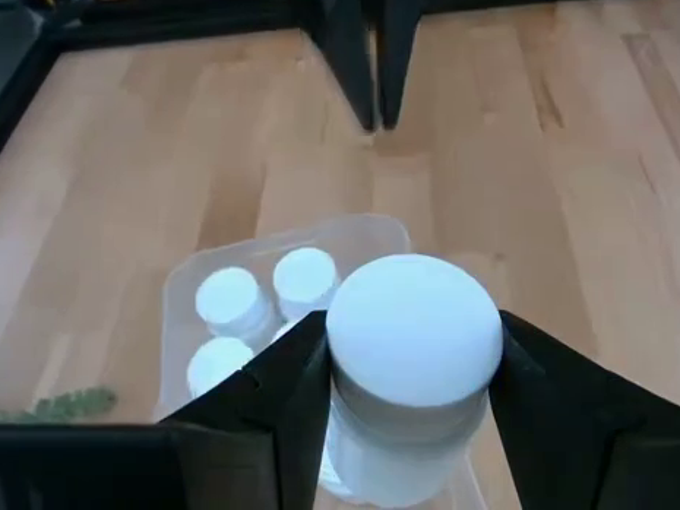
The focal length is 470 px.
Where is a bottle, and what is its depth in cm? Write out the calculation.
Pixel: (413, 314)
Endpoints: (334, 380), (489, 380)
Size in the image = 489 - 334 = 155 px
True size ≈ 2.9 cm
Depth = focal length · true size / size in the image = 470 · 2.9 / 155 = 8.8 cm
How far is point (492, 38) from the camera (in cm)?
47.7
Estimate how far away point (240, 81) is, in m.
0.491
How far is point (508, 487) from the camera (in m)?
0.258
